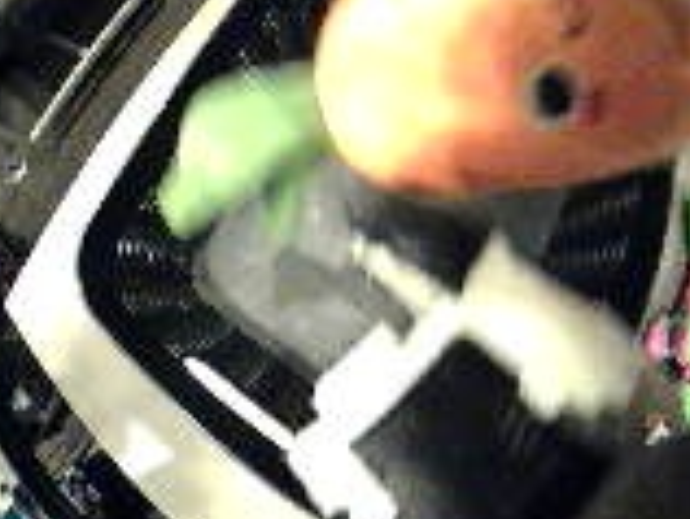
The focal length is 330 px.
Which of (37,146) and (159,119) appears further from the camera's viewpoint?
(37,146)

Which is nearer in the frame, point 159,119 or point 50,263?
point 159,119

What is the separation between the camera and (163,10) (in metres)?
1.091

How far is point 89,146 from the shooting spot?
39.98 inches

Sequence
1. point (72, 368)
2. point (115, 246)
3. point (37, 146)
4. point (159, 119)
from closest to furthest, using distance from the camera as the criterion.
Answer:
1. point (159, 119)
2. point (115, 246)
3. point (72, 368)
4. point (37, 146)

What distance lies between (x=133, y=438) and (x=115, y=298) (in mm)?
204

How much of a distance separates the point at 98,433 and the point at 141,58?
1.454 m

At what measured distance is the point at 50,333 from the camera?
0.282 metres

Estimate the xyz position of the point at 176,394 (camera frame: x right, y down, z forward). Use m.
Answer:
(-0.082, 0.074, 0.151)

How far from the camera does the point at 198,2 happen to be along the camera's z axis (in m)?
1.094

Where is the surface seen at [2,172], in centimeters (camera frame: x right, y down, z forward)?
(-165.1, -42.8, 98.6)

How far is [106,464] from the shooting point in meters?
0.311

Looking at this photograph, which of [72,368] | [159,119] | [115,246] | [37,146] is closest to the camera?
[159,119]

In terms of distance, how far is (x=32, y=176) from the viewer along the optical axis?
99.3 cm

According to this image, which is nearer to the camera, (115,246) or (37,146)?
(115,246)

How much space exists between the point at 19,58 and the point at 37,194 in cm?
102.8

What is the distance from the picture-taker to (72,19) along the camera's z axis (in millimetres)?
1038

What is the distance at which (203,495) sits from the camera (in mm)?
269

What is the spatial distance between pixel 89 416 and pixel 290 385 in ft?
0.808

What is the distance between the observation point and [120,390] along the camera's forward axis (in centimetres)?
27.8

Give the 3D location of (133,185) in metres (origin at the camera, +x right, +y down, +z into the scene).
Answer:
(-0.128, -0.046, 0.171)

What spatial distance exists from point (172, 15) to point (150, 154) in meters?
1.495

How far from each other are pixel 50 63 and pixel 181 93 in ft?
5.975
